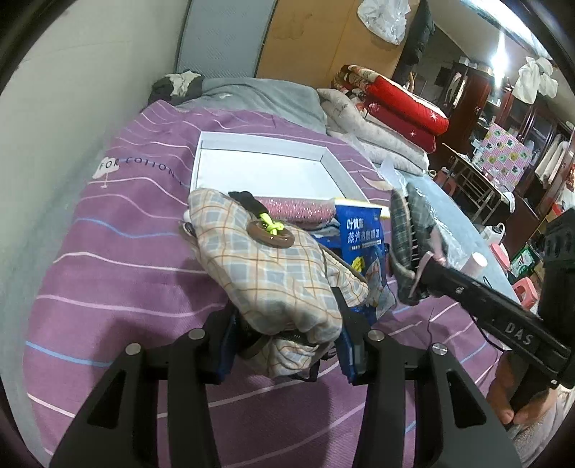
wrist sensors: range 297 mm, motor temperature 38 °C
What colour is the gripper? Black
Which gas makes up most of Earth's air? Nitrogen
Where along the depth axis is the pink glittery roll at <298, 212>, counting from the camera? 22.6 cm
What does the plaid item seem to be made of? Fabric
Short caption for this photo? Robot gripper holding a plaid pouch over a bed
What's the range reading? The range reading is 297 mm.
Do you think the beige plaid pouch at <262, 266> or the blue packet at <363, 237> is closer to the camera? the beige plaid pouch
